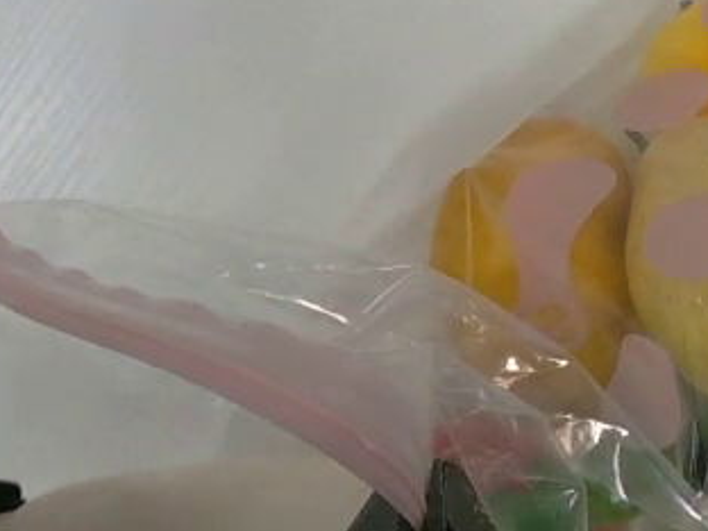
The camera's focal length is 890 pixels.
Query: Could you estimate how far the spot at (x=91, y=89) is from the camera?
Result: Somewhere near 312 millimeters.
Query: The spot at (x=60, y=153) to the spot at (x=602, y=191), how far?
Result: They're about 181 millimeters apart.
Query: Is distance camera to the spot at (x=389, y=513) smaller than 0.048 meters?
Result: No.
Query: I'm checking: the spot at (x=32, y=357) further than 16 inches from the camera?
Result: No.
